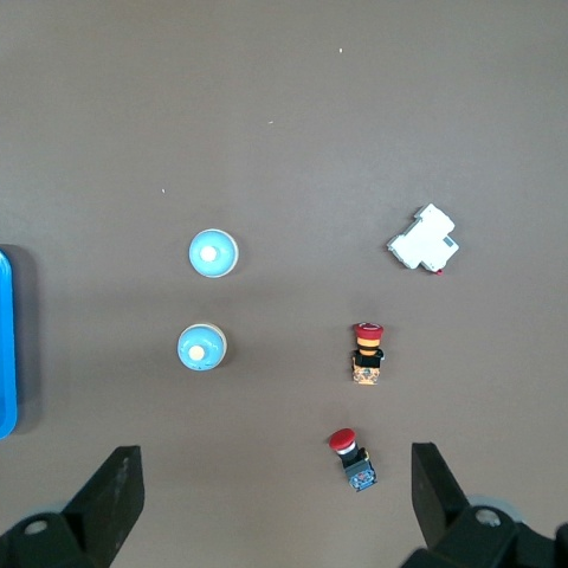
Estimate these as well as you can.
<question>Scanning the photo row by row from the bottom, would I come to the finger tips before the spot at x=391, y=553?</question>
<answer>no</answer>
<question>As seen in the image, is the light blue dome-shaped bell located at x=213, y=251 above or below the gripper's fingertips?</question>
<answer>above</answer>
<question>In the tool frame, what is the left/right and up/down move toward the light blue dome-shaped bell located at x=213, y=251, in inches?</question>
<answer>left by 4.0 inches, up by 2.2 inches</answer>
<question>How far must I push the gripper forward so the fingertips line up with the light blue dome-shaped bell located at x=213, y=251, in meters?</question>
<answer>0.414 meters</answer>
